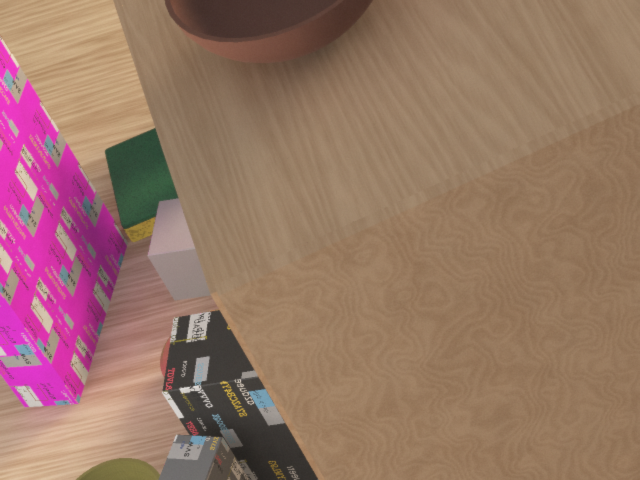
| the point at 148,281 camera range | 173 cm. |
| more remote of the point at 87,309 and the point at 582,318 | The point at 87,309. |
| real distance the point at 143,144 to the point at 87,309 | 20 cm. |
| the point at 158,155-the point at 219,368 closer to camera | The point at 219,368. |
